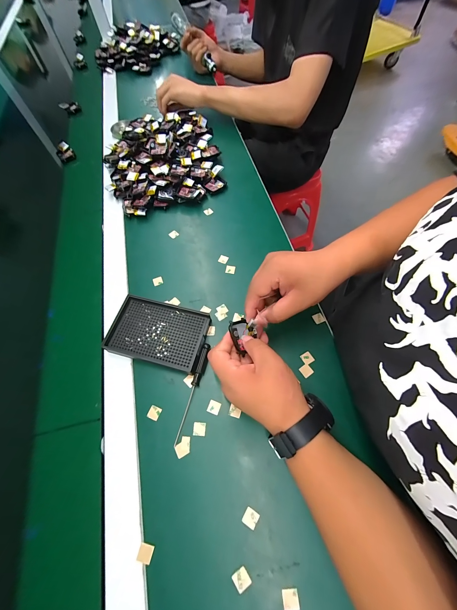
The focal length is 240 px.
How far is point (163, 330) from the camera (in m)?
0.35
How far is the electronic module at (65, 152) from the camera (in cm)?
59.6
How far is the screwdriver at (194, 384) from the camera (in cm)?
32.6
